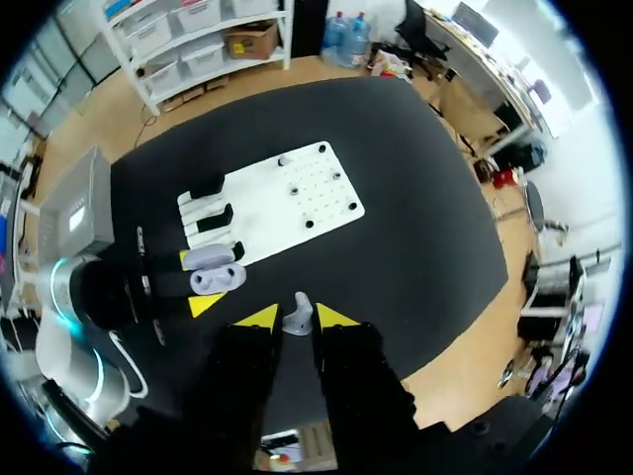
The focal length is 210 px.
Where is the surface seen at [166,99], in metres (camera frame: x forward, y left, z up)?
(1.193, 1.139, 1.090)

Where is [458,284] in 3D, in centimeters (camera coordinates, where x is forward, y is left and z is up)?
(34.1, -32.3, -11.2)

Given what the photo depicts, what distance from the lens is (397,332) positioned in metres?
0.315

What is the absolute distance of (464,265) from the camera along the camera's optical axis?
35.0cm

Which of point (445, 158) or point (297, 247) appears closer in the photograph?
point (297, 247)

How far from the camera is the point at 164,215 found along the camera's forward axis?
32.5 centimetres

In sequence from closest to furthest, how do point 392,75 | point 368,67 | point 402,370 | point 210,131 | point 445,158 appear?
1. point 402,370
2. point 210,131
3. point 445,158
4. point 392,75
5. point 368,67

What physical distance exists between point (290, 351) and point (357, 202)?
0.274 m

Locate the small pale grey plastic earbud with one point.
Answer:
(297,319)

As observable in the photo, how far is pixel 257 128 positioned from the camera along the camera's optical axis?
373mm

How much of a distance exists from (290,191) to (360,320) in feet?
0.802

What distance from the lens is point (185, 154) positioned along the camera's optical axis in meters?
0.352

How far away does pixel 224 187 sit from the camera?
1.103 feet

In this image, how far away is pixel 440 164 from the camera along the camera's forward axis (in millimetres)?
396

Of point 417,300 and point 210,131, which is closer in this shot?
point 417,300

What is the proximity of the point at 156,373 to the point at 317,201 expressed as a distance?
456mm

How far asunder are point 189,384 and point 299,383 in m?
0.204

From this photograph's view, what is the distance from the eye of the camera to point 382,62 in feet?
3.834
